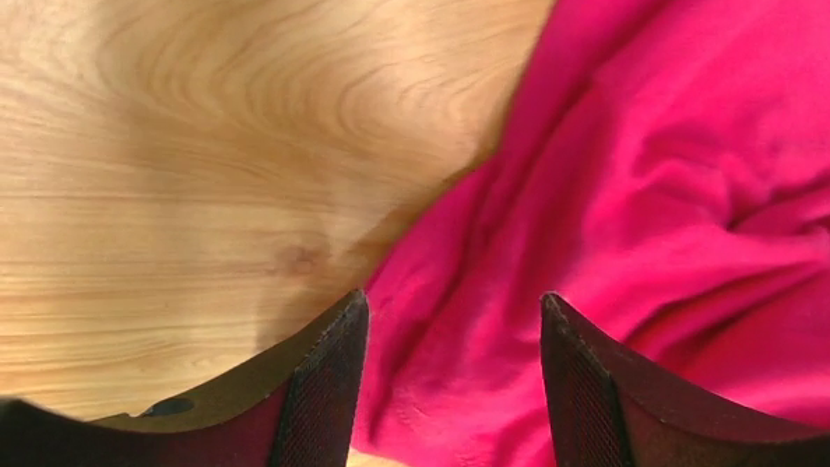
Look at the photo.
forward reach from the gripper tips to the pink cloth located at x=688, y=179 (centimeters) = 3.8
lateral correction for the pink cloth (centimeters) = right 7.1
